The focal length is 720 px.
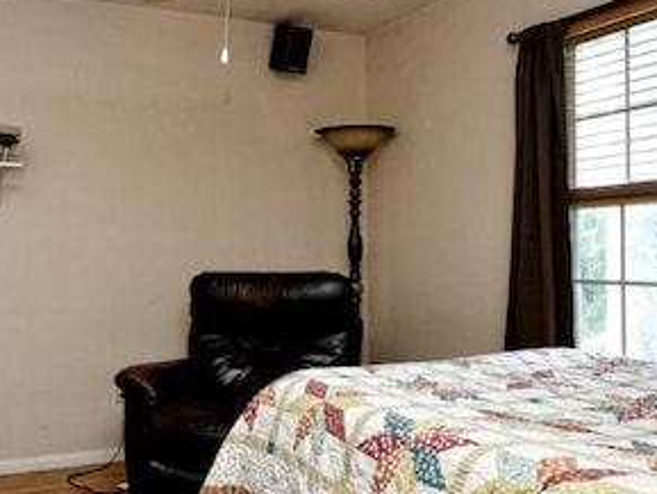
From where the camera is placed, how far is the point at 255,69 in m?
4.26

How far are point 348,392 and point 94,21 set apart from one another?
2.75 meters

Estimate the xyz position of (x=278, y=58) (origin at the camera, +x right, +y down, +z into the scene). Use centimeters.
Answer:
(-32, -112, 421)

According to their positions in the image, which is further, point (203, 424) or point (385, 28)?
point (385, 28)

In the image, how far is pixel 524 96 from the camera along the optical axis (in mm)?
3414

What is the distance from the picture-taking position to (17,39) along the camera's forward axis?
3.58 m

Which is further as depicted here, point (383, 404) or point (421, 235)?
point (421, 235)

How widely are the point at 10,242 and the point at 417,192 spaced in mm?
2261

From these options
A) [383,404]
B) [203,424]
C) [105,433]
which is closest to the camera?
[383,404]

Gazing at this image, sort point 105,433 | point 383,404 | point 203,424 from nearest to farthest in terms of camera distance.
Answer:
1. point 383,404
2. point 203,424
3. point 105,433

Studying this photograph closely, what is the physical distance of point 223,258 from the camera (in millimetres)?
4153

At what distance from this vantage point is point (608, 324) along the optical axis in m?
3.23

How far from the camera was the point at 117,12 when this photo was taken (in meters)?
3.83

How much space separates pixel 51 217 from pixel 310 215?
1560mm

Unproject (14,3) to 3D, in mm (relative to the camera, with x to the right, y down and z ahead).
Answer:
(-1661, -1284, 3572)

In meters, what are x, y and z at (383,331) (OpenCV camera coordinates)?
(0.31, 0.51, 4.47)

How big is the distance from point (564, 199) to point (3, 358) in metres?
2.82

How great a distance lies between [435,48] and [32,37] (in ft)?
7.16

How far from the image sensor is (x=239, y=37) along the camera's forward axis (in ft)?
13.8

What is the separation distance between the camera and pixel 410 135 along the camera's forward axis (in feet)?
13.9

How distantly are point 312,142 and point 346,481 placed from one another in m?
2.90

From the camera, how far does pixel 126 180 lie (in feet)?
12.7
